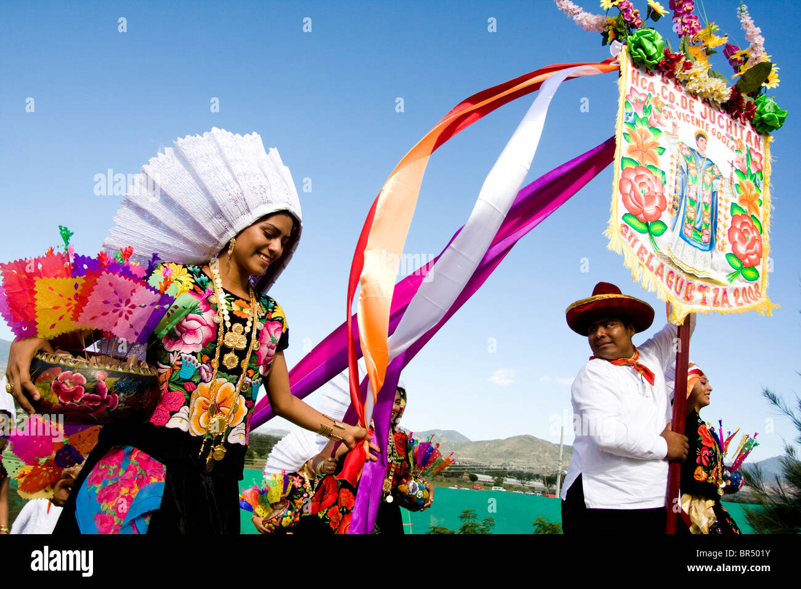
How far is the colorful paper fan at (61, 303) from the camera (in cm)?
191.3
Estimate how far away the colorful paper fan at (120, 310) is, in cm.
199.7
